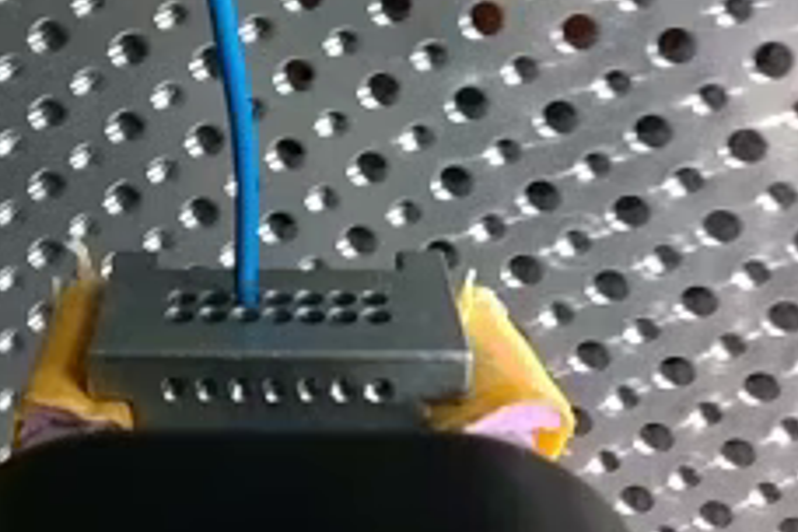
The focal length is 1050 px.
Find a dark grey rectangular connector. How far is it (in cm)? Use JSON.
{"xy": [348, 348], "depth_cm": 11.0}
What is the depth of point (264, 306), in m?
0.116
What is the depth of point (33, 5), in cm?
25.0
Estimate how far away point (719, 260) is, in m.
0.246
